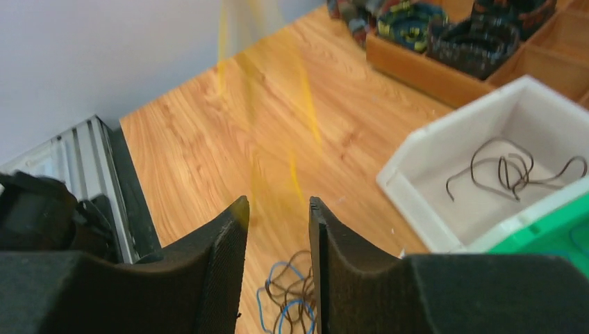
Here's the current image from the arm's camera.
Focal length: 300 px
To move the wooden divider tray seen at <551, 57> off the picture by the shortest route, should it be slid right or left? Return JSON.
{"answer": "right"}
If you stood opposite the camera facing the lens, which side is the wooden divider tray seen at <551, 57> on, left or right? Return JSON.
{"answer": "left"}
